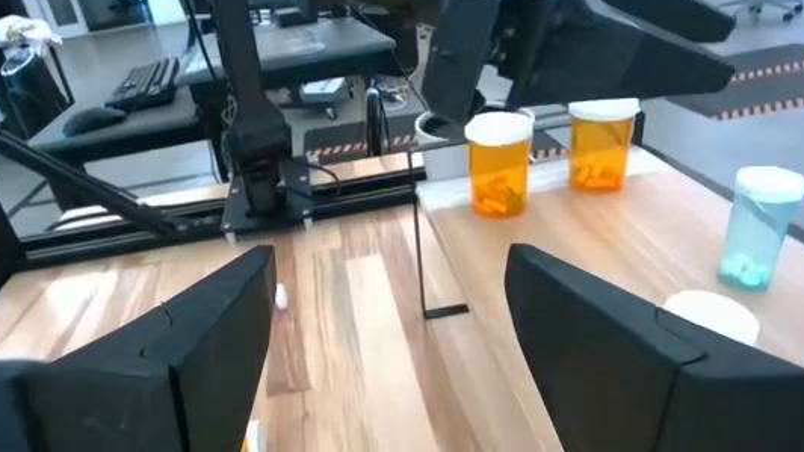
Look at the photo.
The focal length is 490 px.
(1) Measure the small teal bottle seen at x=769, y=186 for me, longest side. Measure in meters.
Solution: 0.066 metres
(2) distance from camera to the small teal bottle seen at x=769, y=186? Measure in meters.
Solution: 0.237 metres
